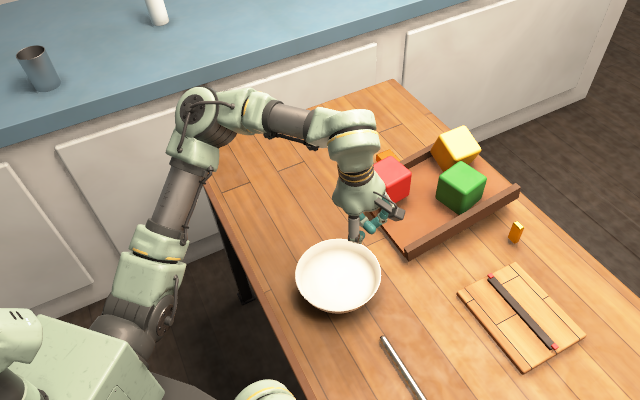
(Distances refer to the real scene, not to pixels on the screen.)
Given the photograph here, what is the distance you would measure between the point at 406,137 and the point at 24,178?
116.9 centimetres

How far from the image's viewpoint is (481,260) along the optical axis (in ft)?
3.527

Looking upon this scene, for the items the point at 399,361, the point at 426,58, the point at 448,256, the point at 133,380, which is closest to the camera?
the point at 133,380

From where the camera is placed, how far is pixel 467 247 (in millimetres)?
1101

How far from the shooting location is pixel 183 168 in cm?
82.5

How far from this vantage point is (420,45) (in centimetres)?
185.7

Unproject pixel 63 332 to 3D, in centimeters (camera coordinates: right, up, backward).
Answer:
(-39.8, -20.5, -74.5)

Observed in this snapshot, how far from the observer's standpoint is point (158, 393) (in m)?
0.855

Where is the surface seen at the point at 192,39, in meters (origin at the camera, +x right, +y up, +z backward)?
(-0.425, 0.535, -1.603)

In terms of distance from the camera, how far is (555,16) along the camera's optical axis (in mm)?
2113

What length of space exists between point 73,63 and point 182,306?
3.247 feet

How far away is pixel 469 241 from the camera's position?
1.112 meters

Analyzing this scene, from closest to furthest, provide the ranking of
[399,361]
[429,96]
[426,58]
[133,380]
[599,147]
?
[133,380] → [399,361] → [426,58] → [429,96] → [599,147]

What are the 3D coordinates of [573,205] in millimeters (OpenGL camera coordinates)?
(1161, -25, -2200)

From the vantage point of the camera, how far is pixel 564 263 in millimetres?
1059

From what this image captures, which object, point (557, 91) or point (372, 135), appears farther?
point (557, 91)

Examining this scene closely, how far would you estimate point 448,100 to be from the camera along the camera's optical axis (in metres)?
2.153

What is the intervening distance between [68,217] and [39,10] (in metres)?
0.811

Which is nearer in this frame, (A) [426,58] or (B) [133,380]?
(B) [133,380]

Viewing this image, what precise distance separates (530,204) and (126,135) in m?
1.204

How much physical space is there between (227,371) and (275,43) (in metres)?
1.169

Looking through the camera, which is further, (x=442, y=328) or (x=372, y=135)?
(x=442, y=328)

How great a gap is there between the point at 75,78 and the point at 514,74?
1.846m
